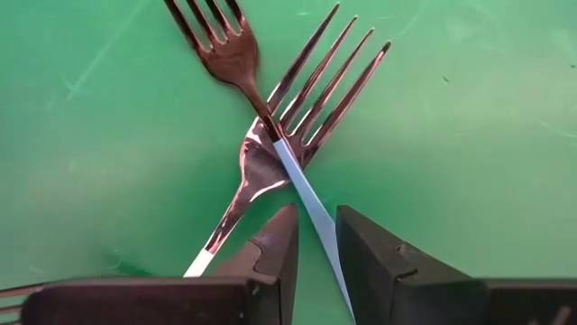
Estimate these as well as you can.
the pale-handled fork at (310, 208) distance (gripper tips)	0.8cm.
